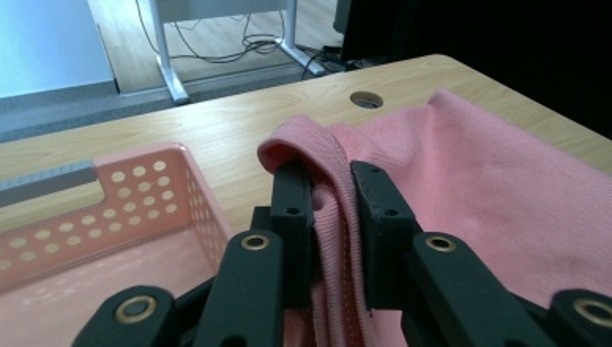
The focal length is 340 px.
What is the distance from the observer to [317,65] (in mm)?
1913

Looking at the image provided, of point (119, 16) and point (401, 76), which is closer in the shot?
point (401, 76)

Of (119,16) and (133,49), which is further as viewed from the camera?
(119,16)

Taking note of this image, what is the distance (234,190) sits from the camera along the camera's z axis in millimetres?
341

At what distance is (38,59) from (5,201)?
59.36 inches

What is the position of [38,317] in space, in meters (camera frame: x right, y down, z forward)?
(-0.184, 0.099, 0.229)

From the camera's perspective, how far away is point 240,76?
1.79 metres

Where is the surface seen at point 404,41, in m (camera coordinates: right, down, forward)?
(0.435, -0.584, 1.510)

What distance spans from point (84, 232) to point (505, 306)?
28.3 cm

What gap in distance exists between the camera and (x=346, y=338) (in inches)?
3.19

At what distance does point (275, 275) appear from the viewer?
0.199 ft

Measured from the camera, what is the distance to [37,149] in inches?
14.10

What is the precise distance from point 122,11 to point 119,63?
85.0 centimetres

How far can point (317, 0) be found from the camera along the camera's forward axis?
2867 mm

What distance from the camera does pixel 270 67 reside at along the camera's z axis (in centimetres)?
189.0

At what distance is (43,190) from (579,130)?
0.62 meters

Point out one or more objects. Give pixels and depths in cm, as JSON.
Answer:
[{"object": "basket", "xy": [82, 240], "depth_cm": 25.6}, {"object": "cloth", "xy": [330, 185], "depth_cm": 9.1}]

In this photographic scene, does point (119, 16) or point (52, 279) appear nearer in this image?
point (52, 279)
